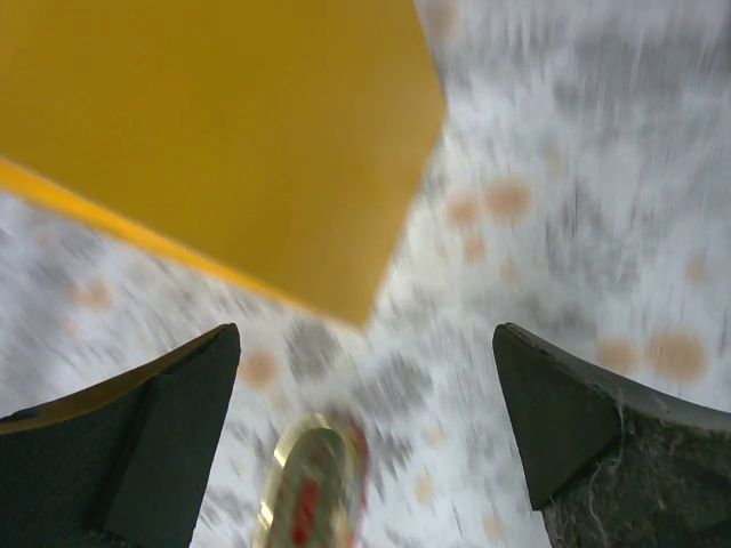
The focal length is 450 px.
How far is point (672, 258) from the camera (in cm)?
34.6
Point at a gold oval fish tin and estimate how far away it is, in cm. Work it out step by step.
Position in the image: (313, 502)
Edges: (269, 477), (364, 498)
Apparent span = sqrt((364 - 269)^2 + (498 - 477)^2) = 97 px
Physical span ≈ 8.0 cm
Depth = focal length * physical span / apparent span = 450 * 8.0 / 97 = 37.1 cm
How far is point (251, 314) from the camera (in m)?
0.466
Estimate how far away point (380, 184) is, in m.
0.366
